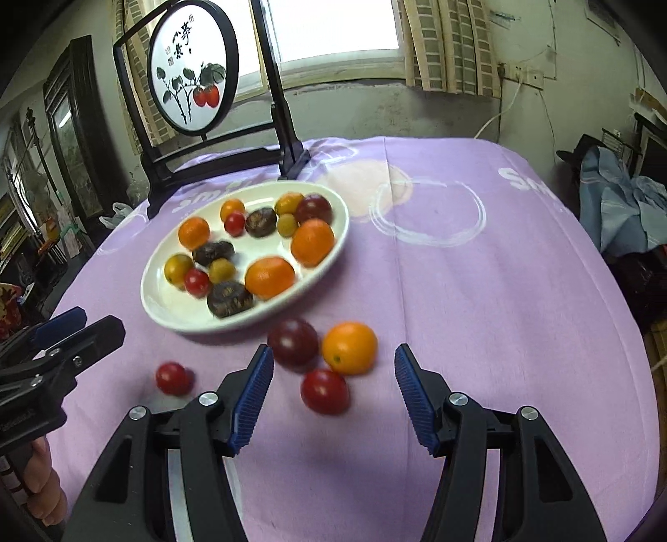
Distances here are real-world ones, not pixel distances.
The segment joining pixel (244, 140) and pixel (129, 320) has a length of 1.021 m.
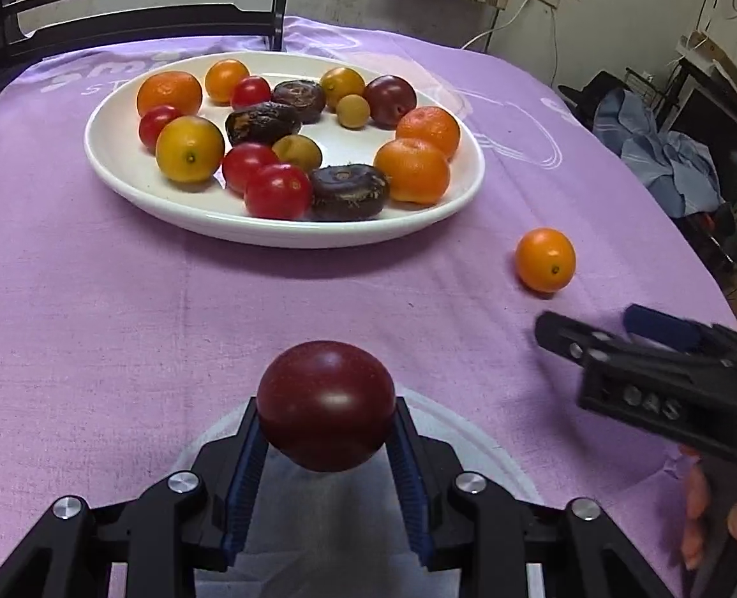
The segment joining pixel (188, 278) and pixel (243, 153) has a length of 0.070 m.
